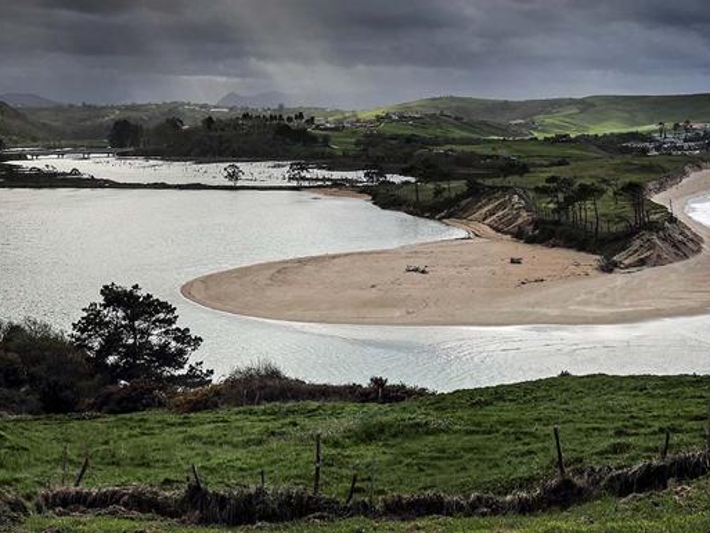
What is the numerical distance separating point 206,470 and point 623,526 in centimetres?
1220

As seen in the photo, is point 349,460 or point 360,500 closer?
point 360,500

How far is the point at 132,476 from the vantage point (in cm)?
2211

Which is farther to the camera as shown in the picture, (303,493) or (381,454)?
(381,454)

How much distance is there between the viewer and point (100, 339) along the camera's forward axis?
46.4 metres

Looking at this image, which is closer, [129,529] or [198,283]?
[129,529]

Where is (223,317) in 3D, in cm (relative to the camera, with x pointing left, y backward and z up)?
(1033, -6067, -403)

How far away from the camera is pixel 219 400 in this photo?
114ft

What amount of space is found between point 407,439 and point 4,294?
52.2 m

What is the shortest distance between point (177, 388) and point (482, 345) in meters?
20.8

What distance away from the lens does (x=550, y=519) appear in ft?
57.1

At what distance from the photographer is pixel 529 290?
6789cm

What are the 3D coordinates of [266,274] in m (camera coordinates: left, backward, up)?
(8.86, -77.27, -0.84)

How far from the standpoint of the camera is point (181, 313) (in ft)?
200

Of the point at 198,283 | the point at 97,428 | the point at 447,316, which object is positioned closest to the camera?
the point at 97,428

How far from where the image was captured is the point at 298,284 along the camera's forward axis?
239 ft

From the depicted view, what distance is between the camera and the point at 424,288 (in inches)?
2732

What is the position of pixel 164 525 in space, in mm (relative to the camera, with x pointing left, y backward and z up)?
(4438, -17912, -6014)

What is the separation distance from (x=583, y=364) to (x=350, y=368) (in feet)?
45.8

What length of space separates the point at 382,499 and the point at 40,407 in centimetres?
2391

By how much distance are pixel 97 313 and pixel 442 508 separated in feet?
105

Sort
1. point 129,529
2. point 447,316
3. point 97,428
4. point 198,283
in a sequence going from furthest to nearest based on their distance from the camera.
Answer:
1. point 198,283
2. point 447,316
3. point 97,428
4. point 129,529

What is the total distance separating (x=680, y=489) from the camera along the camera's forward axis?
18.2m
